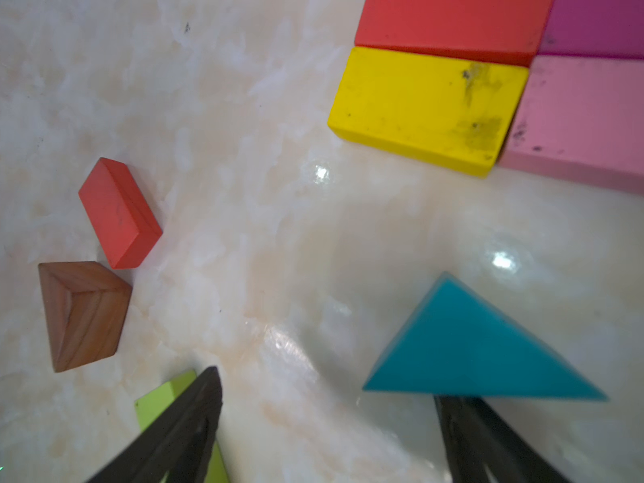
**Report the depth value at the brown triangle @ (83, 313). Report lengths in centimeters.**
15.0

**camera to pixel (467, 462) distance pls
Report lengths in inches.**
3.2

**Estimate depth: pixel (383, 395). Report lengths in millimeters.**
106

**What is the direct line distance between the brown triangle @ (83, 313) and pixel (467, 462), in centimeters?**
18.7

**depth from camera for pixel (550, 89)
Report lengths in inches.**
3.0

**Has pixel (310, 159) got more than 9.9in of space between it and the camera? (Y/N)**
N

